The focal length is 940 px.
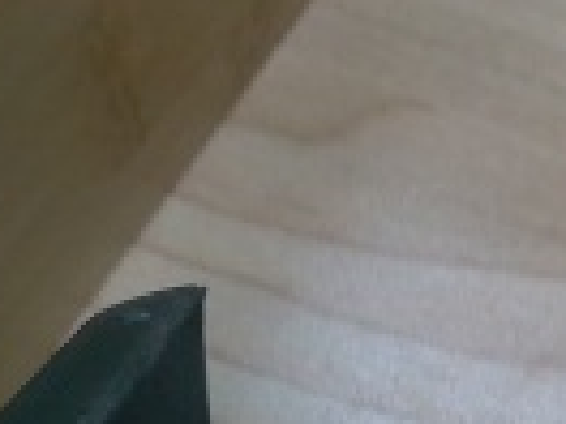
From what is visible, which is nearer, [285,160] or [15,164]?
[15,164]

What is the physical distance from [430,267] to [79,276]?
4.5 centimetres

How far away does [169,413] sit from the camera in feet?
0.278

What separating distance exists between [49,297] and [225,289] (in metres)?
0.022

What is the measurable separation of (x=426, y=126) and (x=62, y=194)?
5.2cm

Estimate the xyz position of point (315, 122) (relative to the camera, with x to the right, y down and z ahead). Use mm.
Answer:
(5, -13, 139)

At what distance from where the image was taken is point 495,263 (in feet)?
0.404

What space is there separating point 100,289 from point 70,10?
0.040 meters

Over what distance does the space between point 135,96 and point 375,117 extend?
1.42 inches

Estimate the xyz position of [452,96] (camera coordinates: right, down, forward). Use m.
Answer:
(0.025, -0.017, 0.138)

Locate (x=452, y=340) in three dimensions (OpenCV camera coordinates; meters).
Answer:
(0.022, 0.017, 0.118)

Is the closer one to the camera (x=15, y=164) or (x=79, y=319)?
(x=15, y=164)

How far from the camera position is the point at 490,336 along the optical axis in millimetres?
118

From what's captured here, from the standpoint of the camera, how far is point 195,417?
91mm

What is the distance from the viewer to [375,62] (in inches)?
5.63

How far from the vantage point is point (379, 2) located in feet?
0.489

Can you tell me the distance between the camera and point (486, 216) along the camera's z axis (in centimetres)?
12.7

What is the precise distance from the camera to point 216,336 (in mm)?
124

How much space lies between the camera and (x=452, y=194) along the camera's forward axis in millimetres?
130

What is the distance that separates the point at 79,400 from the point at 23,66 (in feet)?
0.133
